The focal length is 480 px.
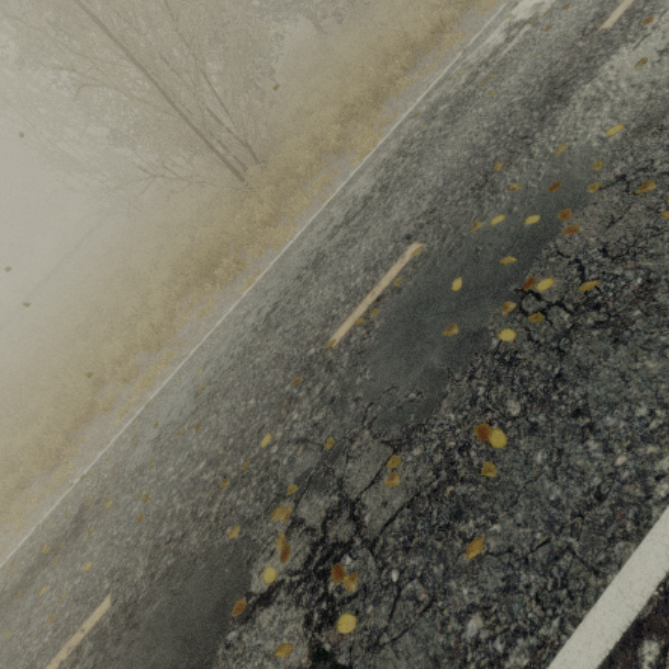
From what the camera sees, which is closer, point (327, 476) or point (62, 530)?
point (327, 476)

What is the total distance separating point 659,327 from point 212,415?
5.09m

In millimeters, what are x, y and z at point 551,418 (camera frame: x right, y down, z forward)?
(1447, 556, 3076)

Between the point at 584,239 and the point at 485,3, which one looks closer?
the point at 584,239

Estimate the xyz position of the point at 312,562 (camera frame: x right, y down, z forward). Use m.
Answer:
(-0.15, 1.74, 3.76)

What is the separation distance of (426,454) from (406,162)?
4.93 meters

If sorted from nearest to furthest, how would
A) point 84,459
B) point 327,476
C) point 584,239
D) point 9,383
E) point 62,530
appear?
point 584,239 → point 327,476 → point 62,530 → point 84,459 → point 9,383

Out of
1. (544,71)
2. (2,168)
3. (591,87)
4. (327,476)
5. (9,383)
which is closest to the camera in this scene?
(327,476)

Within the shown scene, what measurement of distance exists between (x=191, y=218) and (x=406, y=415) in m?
12.7

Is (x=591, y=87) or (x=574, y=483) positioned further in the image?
(x=591, y=87)

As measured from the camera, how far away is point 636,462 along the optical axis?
2.59 meters

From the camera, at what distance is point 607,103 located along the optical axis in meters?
4.55

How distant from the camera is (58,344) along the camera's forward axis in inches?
725

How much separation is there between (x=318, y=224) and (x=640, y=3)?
519 cm

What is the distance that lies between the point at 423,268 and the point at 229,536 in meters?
3.20

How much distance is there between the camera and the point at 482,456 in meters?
3.27

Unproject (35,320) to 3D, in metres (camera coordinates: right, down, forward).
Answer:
(-14.75, -0.75, 26.06)

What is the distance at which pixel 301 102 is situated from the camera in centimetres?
1580

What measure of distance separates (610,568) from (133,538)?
202 inches

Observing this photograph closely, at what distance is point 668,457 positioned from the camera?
2490mm

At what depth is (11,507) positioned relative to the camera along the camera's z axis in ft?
32.5

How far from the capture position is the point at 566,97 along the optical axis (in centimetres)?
510
